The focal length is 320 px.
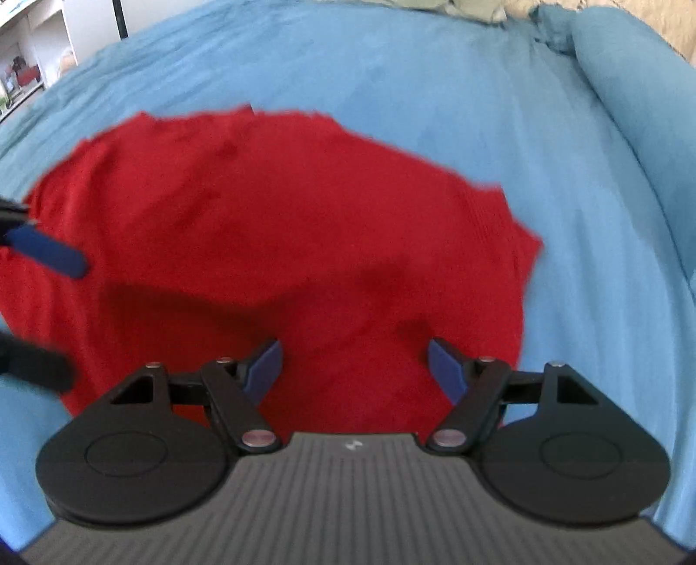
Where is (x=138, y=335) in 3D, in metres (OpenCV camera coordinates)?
(-0.119, 0.039, 0.150)

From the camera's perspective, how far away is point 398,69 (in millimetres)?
380

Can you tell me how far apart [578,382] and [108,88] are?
674 mm

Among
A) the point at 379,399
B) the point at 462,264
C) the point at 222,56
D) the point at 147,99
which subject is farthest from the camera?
the point at 222,56

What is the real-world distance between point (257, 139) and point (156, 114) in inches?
7.37

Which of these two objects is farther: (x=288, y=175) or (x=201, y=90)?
(x=201, y=90)

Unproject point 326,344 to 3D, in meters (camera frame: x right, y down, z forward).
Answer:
(-0.012, 0.040, 0.158)

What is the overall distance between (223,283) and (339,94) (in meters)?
0.26

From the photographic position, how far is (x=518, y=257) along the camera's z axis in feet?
0.61

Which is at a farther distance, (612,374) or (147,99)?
(147,99)

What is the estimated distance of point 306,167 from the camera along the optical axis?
231 millimetres

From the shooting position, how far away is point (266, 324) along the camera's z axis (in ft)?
0.53

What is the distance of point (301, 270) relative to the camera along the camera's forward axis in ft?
0.58

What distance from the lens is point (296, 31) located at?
50.6cm

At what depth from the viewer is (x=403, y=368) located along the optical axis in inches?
5.96

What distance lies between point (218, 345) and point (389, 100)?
296 millimetres

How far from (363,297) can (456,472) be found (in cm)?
12.8

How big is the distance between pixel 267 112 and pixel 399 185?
179 millimetres

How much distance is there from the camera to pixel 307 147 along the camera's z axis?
24.6cm

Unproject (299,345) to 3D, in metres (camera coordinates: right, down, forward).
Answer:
(-0.026, 0.040, 0.157)

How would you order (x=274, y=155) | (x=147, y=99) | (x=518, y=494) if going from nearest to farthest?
1. (x=518, y=494)
2. (x=274, y=155)
3. (x=147, y=99)

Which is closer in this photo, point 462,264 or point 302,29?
point 462,264

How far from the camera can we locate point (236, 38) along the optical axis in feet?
1.59
